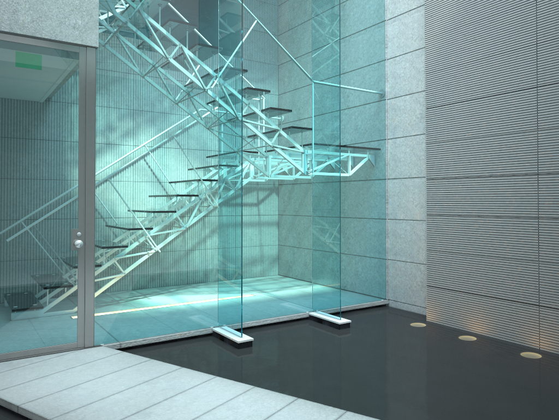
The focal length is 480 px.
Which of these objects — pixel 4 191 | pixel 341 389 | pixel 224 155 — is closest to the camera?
pixel 341 389

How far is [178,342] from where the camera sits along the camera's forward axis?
11.8ft

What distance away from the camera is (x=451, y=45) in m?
4.06

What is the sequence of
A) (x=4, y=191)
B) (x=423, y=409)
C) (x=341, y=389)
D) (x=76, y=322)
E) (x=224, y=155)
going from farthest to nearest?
(x=224, y=155) → (x=76, y=322) → (x=4, y=191) → (x=341, y=389) → (x=423, y=409)

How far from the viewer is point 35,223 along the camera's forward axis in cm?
312

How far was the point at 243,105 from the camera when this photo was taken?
3984 millimetres

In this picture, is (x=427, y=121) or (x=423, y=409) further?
(x=427, y=121)

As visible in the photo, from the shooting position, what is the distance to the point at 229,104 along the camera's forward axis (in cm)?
370

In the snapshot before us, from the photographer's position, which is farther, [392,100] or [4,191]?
[392,100]

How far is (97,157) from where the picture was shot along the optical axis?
3.34 meters

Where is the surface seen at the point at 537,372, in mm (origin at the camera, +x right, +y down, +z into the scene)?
(1587, 1099, 2976)

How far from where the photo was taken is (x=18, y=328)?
3.06 meters

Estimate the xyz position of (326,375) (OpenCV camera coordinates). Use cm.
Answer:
(29, 110, 292)

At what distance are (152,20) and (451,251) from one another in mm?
2983

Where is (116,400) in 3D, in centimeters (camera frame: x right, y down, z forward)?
(-81, 103, 240)

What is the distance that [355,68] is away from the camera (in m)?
4.68

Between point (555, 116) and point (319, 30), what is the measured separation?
205 cm

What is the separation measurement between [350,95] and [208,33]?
5.02 feet

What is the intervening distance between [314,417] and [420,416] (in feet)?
1.80

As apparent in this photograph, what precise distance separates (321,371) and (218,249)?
1304 millimetres

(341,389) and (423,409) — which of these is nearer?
(423,409)

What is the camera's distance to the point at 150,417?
7.27ft

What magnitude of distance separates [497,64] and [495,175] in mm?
855
